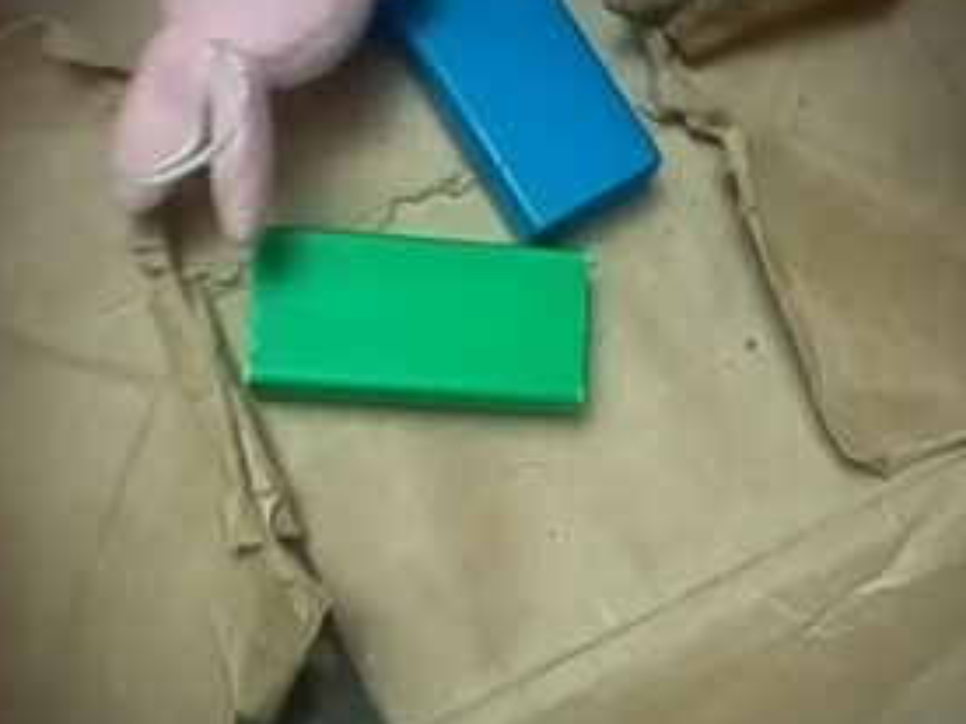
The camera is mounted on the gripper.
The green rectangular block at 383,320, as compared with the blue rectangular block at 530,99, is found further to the left in the image.
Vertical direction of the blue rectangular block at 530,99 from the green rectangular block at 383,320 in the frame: up
